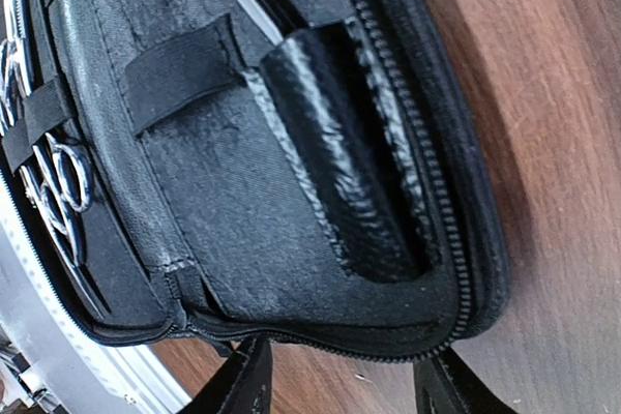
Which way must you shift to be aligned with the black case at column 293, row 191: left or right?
Left
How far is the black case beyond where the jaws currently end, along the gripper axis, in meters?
Approximately 0.011m
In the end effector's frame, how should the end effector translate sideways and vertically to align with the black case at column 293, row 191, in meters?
Left 0.012m, up 0.047m
